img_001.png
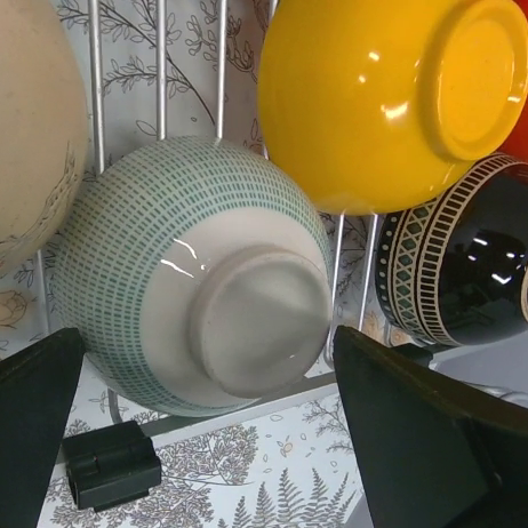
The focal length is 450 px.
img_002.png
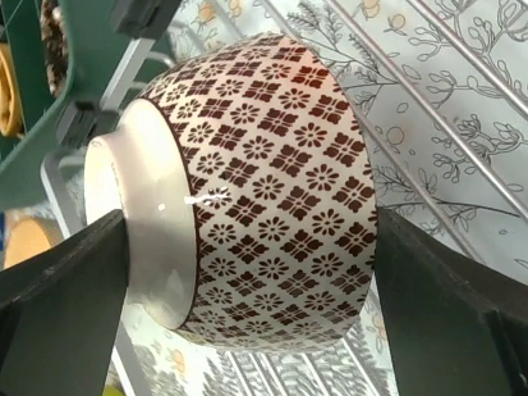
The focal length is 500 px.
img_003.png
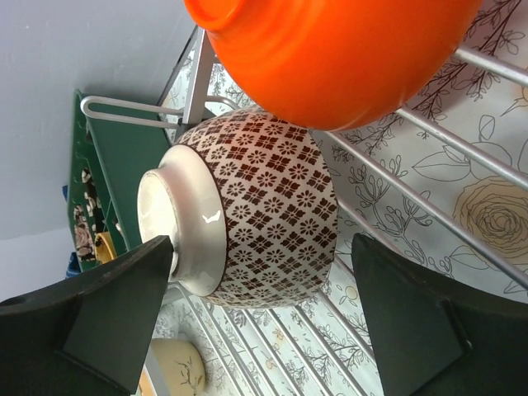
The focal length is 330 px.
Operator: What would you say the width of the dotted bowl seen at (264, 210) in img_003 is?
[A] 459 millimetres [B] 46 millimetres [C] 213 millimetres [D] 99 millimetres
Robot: D
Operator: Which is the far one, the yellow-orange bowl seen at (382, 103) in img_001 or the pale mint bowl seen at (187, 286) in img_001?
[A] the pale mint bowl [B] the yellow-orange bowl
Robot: B
